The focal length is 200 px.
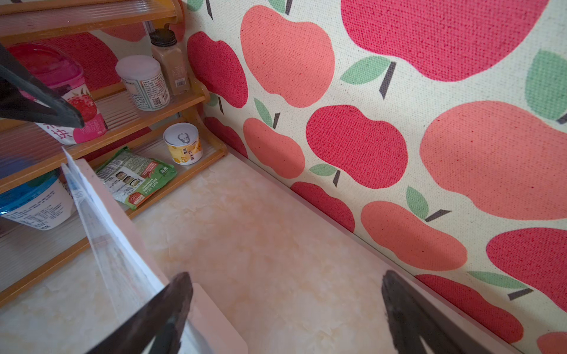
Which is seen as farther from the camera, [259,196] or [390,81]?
[259,196]

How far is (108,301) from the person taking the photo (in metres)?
0.33

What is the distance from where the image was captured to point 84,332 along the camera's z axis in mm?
307

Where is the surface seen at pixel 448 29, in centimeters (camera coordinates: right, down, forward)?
(17.9, -14.4, 21.6)

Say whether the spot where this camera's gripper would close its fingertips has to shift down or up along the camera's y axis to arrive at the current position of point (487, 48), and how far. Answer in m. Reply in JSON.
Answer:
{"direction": "up", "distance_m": 0.170}

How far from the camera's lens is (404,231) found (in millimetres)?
394

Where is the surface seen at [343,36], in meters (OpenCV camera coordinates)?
(0.081, -0.174, 0.275)

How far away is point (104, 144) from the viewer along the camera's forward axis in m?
0.33

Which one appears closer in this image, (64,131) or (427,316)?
(427,316)

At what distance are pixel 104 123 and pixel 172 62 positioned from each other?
6.30 inches

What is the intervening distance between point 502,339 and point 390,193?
1.158 feet

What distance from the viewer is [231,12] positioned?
35.2cm

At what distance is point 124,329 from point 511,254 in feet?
1.53

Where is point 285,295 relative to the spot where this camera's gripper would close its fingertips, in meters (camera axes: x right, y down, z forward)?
(0.000, 0.167, 0.275)

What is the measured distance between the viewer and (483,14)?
196 mm

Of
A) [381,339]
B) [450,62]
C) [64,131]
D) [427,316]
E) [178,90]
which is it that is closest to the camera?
[427,316]

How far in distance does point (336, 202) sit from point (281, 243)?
152 mm

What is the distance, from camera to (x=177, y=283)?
87 millimetres

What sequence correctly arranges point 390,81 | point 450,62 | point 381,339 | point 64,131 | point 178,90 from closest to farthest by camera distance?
point 450,62
point 390,81
point 64,131
point 381,339
point 178,90

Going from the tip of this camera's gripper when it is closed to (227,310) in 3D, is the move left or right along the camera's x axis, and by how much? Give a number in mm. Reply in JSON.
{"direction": "left", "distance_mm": 100}

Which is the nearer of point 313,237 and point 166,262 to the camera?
point 166,262

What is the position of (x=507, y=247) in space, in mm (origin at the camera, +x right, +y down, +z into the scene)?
(336, 109, 299)

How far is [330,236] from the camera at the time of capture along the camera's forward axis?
0.45m

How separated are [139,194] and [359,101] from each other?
0.46m

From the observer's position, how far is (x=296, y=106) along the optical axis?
0.38m

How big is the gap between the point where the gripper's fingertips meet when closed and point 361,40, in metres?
0.29

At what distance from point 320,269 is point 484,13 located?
1.360ft
